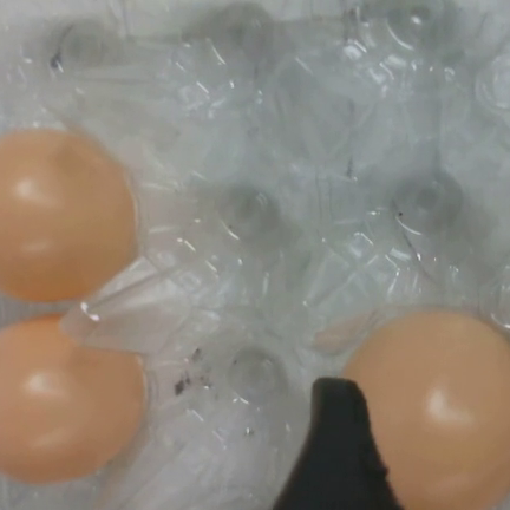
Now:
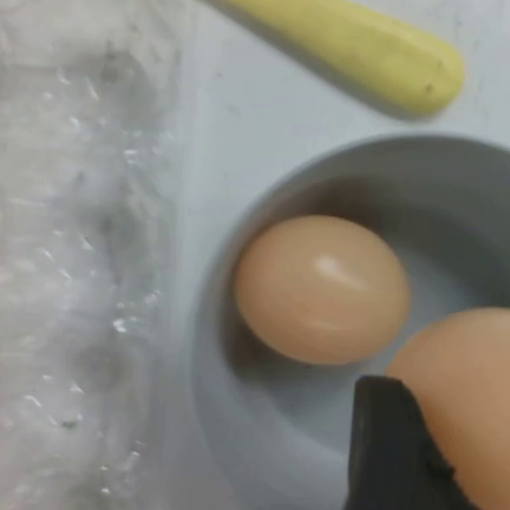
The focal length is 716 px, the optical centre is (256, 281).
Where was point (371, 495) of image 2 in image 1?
on the gripper
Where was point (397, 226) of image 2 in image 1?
out of view
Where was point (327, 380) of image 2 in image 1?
out of view
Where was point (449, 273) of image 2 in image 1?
out of view
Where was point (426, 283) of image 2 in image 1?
out of view
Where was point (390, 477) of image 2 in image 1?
on the gripper
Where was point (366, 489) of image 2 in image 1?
on the gripper
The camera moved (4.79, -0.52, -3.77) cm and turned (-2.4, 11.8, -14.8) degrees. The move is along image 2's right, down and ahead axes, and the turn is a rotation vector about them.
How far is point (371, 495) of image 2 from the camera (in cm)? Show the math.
Match in image 1: it moves with the camera, so can't triangulate
Estimated depth ≈ 7.7 cm
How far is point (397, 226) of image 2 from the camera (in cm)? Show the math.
Match in image 1: out of view, so can't triangulate
Estimated depth ≈ 24.3 cm
